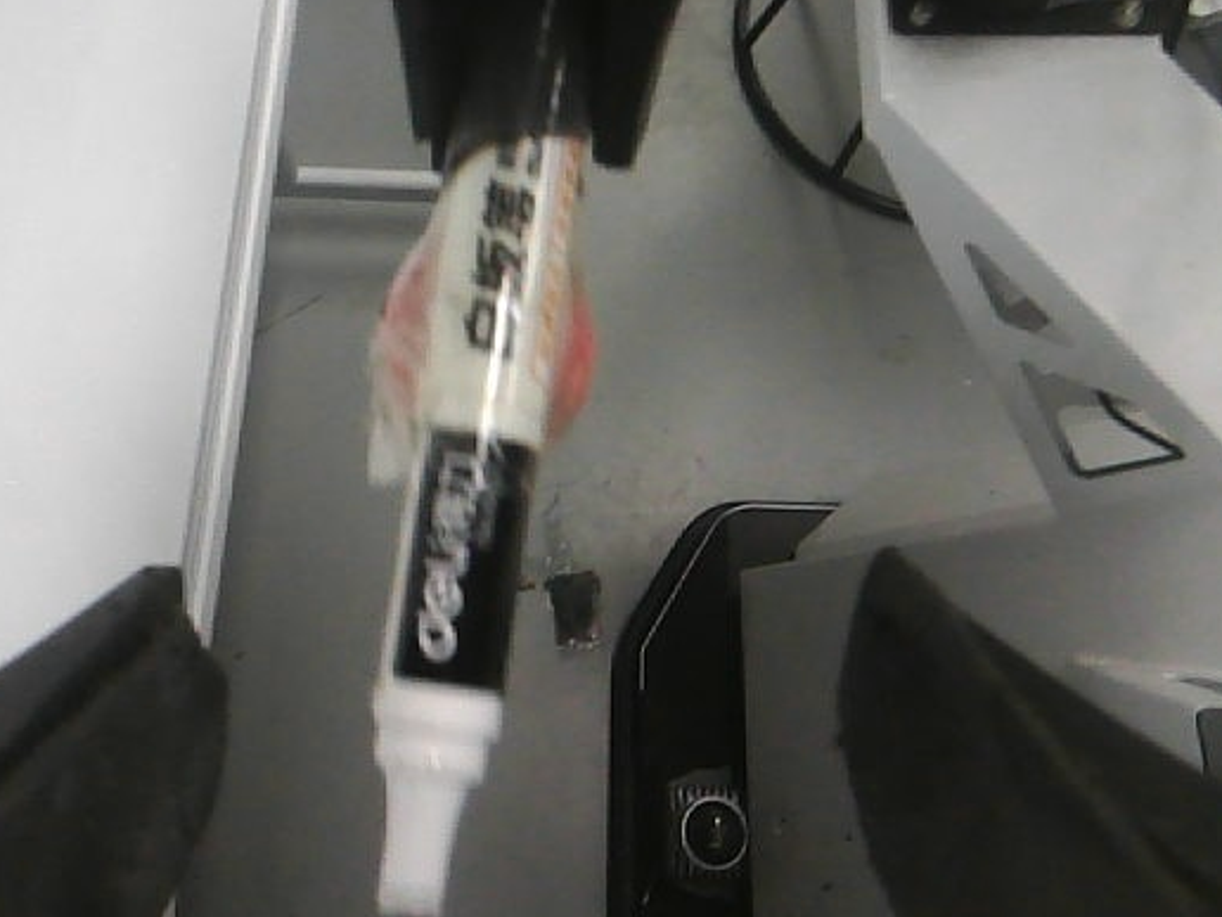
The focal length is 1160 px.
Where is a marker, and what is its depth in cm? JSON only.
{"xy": [500, 299], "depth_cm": 12.7}
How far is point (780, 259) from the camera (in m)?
1.25
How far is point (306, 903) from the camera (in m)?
1.02
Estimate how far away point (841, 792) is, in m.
0.72
